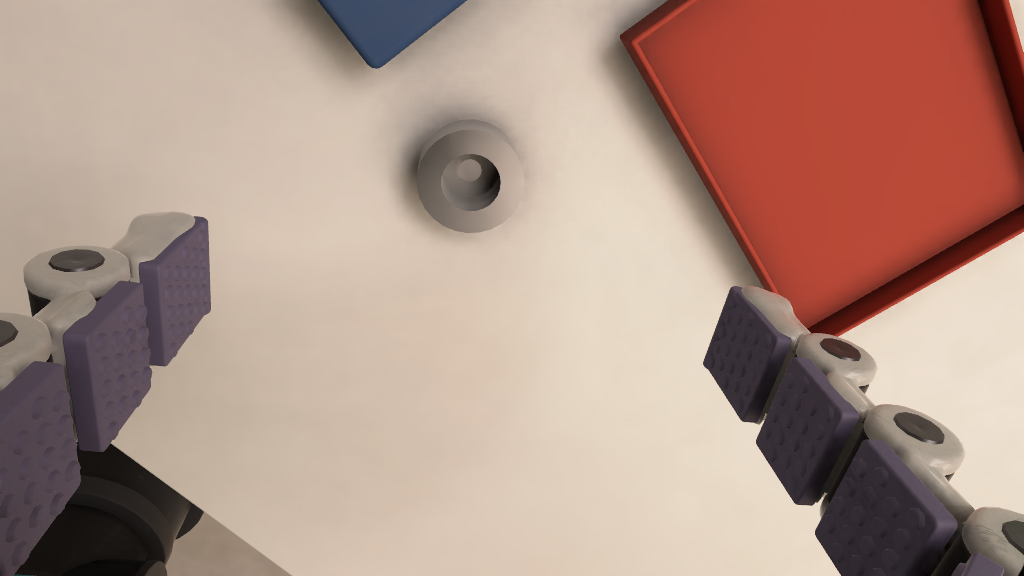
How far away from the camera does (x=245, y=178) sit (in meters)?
0.225

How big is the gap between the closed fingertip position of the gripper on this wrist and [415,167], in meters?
0.094

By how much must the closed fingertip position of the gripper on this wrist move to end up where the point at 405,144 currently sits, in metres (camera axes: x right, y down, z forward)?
(-0.029, -0.051, 0.074)

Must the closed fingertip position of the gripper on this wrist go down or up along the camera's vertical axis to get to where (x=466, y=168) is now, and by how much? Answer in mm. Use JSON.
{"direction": "up", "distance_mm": 44}

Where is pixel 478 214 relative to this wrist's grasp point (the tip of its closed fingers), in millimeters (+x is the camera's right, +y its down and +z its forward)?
(-4, -27, 73)

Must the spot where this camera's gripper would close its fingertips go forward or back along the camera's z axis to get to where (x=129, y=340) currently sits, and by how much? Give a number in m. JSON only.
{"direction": "back", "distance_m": 0.044}

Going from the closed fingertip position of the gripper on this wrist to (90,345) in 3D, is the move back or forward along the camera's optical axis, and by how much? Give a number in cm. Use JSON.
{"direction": "back", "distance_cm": 5.5}

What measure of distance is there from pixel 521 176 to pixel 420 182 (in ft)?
0.110

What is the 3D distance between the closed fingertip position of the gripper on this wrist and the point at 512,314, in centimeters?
11.0

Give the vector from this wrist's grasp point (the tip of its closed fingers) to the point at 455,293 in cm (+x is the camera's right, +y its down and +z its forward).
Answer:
(-1.4, 0.0, 10.3)

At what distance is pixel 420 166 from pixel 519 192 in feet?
0.112

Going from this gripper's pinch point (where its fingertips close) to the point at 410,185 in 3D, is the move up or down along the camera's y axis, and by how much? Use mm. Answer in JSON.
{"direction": "up", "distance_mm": 38}

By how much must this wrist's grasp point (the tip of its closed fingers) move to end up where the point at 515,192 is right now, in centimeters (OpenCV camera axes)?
(0.9, -3.4, 7.1)

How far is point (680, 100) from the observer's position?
218 millimetres

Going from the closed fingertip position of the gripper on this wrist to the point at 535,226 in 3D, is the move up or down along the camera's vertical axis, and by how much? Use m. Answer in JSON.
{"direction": "up", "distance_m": 0.025}

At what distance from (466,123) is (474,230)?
3.6 centimetres

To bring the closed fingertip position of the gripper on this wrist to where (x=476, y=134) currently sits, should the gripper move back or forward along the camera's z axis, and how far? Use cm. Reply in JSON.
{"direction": "forward", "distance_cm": 6.1}

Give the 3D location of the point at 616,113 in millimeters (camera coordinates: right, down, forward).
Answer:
(36, -60, 225)

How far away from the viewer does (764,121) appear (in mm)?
224

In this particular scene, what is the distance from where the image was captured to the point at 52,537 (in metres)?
0.447
